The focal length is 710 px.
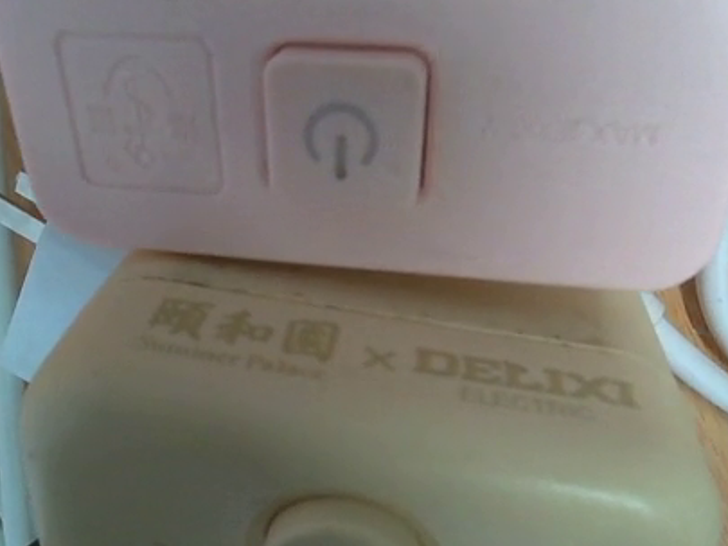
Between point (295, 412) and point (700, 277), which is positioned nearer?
point (295, 412)

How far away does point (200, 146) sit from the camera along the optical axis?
58mm

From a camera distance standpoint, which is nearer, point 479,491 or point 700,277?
point 479,491

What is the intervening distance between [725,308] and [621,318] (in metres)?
0.091

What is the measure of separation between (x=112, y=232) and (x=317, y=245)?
0.77 inches

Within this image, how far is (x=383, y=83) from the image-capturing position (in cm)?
5.3

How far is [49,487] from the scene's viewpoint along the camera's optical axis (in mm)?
58

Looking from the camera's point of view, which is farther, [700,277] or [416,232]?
[700,277]

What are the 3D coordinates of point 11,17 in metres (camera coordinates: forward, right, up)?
(0.055, -0.028, 0.020)

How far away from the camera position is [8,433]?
0.175 metres

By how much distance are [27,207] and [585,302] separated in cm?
13.5

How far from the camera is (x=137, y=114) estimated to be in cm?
5.7

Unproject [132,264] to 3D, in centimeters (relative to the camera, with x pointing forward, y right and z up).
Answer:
(6.6, -2.2, 0.1)

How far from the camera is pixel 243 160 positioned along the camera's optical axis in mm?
58

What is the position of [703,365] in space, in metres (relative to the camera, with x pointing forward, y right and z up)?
(0.148, 0.070, -0.019)

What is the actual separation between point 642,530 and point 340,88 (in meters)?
0.040

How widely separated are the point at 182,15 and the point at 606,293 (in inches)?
1.85

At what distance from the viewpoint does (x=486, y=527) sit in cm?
5.4

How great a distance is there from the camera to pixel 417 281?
0.068m

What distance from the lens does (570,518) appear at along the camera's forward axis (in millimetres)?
53
